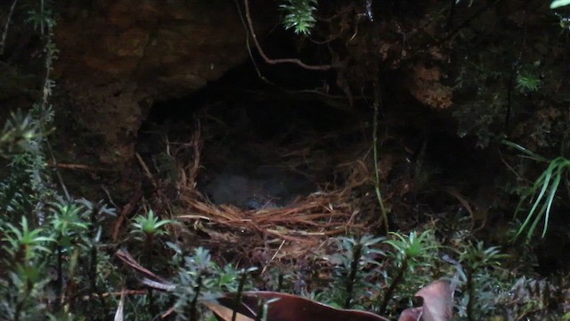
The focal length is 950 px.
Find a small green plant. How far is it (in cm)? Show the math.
Location: (541, 191)
Edges: (528, 239), (546, 159)
Size in the image = √((546 − 528)² + (239 − 159)²) = 82 px
Physical size ≈ 6.4 cm
Depth = focal length × physical size ÷ size in the image = 950 × 6.4 ÷ 82 = 74.1 cm
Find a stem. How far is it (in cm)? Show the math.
Location: (376, 153)
Edges: (374, 82), (386, 230)
Size in the image = √((386 − 374)² + (230 − 82)²) = 148 px
Physical size ≈ 12.4 cm
Depth = focal length × physical size ÷ size in the image = 950 × 12.4 ÷ 148 = 79.6 cm
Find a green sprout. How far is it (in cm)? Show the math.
Location: (150, 225)
Edges: (132, 226), (172, 221)
Size in the image = √((172 − 132)² + (226 − 221)²) = 40 px
Physical size ≈ 2.6 cm
Depth = focal length × physical size ÷ size in the image = 950 × 2.6 ÷ 40 = 61.8 cm
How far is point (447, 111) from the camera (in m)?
0.769
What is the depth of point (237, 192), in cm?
88.8
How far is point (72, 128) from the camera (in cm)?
75.4
